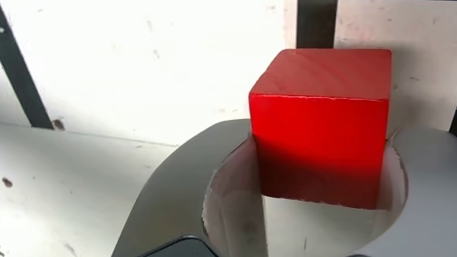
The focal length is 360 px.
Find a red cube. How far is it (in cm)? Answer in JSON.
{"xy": [320, 101], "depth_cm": 10.0}
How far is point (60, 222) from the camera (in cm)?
31.6
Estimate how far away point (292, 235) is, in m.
0.250
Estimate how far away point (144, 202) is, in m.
0.086
